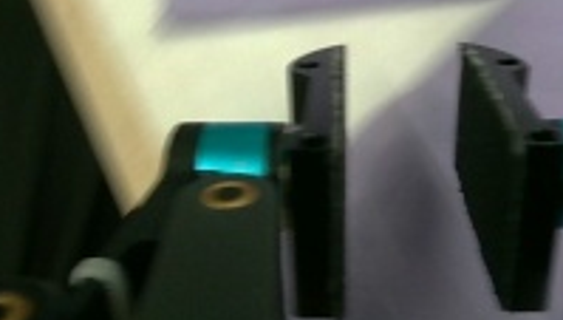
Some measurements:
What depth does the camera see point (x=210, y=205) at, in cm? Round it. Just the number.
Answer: 8
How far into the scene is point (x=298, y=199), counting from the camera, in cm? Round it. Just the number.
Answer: 9
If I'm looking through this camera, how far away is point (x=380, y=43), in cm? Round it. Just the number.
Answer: 17
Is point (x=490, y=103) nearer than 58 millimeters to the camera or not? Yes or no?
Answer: No.
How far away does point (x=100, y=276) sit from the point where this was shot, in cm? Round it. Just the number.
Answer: 7
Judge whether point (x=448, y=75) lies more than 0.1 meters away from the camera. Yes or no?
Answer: Yes.
